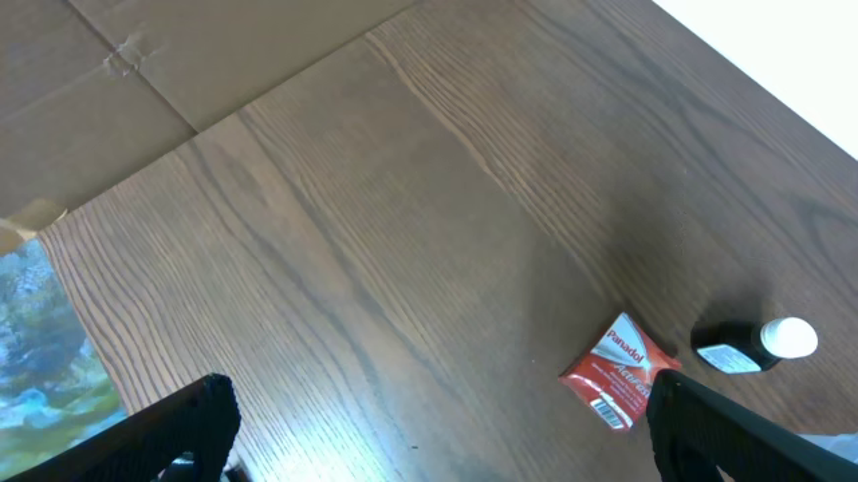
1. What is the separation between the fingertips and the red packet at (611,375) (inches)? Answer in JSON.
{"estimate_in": 14}
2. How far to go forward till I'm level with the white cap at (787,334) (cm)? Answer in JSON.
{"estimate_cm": 20}
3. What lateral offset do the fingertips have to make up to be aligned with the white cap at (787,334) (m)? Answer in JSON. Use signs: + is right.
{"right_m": 0.28}
